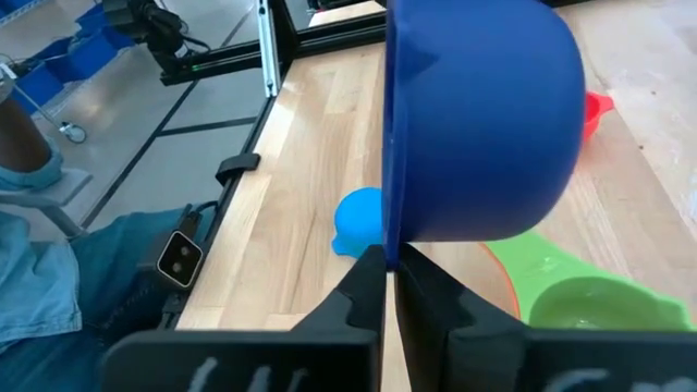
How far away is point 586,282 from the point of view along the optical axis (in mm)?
202

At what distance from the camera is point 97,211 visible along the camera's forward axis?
1934 millimetres

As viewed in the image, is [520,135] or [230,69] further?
[230,69]

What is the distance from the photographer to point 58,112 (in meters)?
2.610

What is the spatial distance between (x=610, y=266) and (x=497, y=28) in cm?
24.1

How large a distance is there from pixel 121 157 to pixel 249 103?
2.922 ft

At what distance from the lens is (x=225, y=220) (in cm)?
39.2

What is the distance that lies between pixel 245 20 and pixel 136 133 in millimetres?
1471

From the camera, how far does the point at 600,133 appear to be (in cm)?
32.8

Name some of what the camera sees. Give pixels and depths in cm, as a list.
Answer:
- bowl (491,120): 8.2 cm

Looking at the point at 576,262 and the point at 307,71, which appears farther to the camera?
the point at 307,71

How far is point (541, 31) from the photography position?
0.282 ft

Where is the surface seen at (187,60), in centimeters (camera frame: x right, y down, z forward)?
(-30.5, -26.1, 66.3)

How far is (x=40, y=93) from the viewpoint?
2.430 m

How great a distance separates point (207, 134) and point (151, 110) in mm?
784

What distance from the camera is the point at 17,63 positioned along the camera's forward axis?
8.143 ft

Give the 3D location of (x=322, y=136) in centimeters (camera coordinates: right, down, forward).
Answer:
(-3.4, -7.8, 44.4)

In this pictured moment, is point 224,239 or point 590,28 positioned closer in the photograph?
point 224,239
